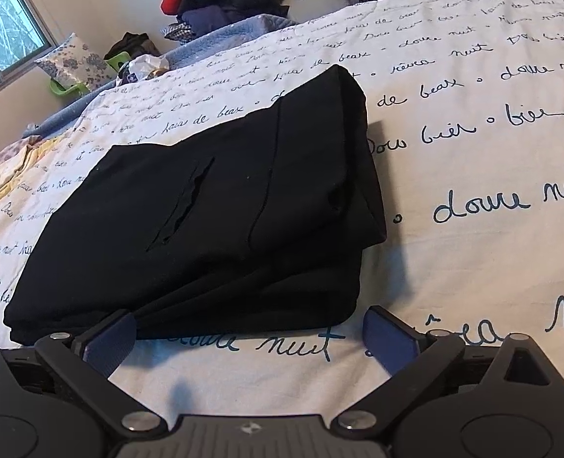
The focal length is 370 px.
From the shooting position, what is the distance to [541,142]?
0.170 meters

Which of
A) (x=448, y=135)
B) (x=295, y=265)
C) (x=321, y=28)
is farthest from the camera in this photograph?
(x=321, y=28)

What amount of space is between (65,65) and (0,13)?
2.406 feet

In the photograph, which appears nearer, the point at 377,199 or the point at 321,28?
the point at 377,199

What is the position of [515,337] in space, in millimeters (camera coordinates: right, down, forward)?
(65, 30, 83)

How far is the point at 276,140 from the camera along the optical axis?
0.214m

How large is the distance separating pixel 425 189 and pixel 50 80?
2.708 m

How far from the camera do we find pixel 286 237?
0.155 meters

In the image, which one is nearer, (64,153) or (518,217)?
(518,217)

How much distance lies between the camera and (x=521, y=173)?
0.163m

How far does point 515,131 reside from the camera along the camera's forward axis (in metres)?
0.186

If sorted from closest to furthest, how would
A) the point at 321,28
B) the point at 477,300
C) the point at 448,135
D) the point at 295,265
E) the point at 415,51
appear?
the point at 477,300
the point at 295,265
the point at 448,135
the point at 415,51
the point at 321,28

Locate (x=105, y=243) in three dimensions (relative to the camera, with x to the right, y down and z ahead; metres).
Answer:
(-0.116, 0.010, 0.223)

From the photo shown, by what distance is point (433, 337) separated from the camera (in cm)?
9.2

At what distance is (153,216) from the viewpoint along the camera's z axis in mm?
227

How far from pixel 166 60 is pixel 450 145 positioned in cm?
106.6

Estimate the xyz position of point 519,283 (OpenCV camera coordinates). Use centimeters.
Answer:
(9.7, 2.2, 12.6)

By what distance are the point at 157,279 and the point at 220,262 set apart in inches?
1.34

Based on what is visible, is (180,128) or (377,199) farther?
(180,128)

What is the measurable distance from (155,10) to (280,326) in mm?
2896

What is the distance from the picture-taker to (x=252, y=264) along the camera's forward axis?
0.530 feet

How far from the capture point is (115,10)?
2.329 meters

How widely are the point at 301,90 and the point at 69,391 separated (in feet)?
0.712
